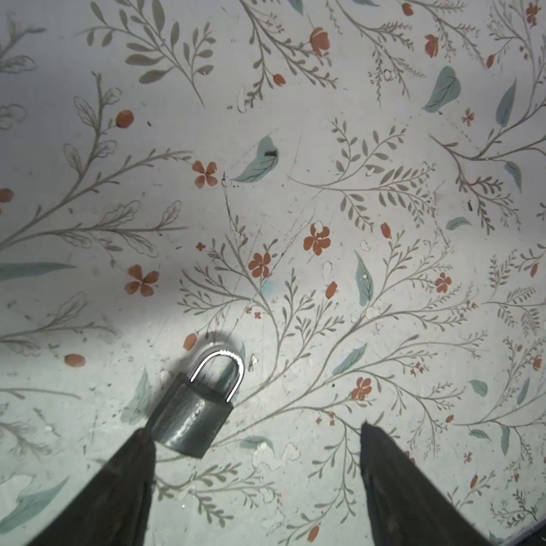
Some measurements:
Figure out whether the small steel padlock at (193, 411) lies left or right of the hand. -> Hmm, left.
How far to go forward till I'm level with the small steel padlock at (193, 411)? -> 3.8 cm or so.
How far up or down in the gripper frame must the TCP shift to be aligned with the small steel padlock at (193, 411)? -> Move 3.0 cm down.
